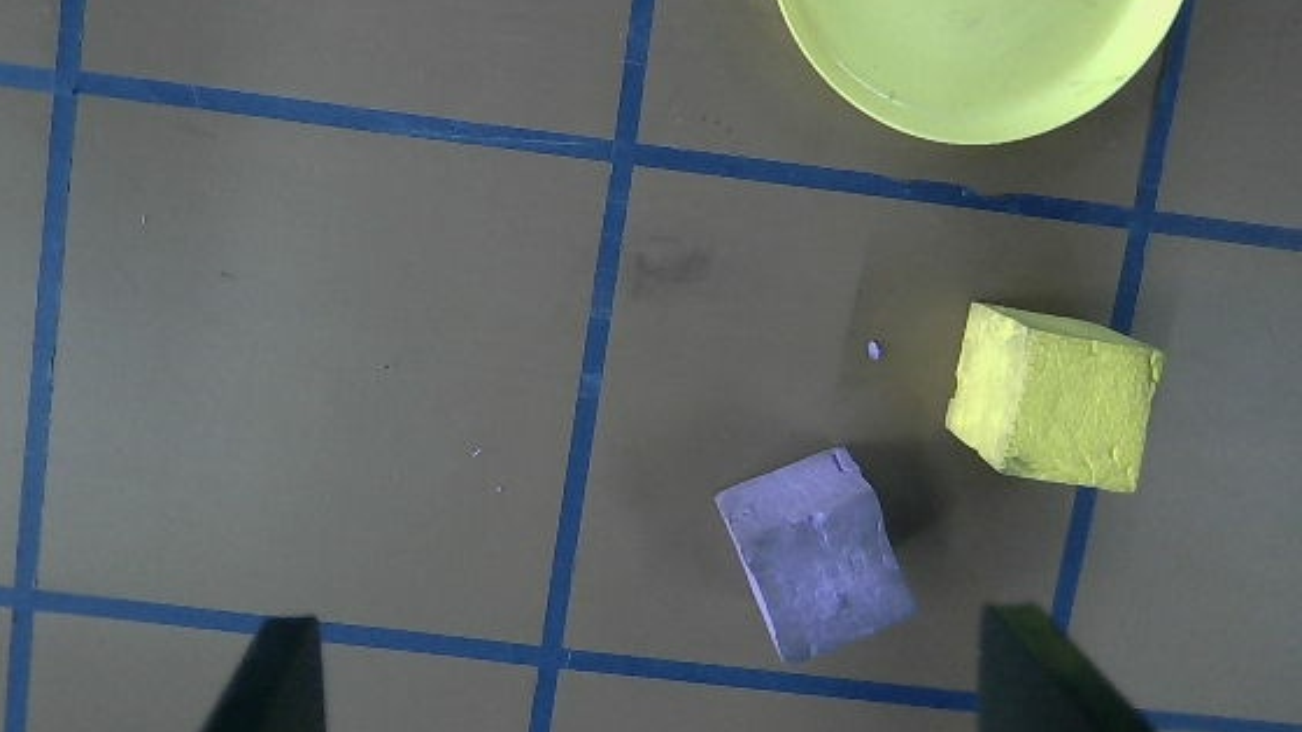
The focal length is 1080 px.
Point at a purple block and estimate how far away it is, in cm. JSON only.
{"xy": [807, 535], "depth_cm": 45.3}
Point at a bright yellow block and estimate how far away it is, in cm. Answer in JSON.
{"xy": [1051, 406], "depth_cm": 43.3}
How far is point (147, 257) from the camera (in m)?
0.48
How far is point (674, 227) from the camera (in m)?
0.48
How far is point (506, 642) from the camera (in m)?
0.51
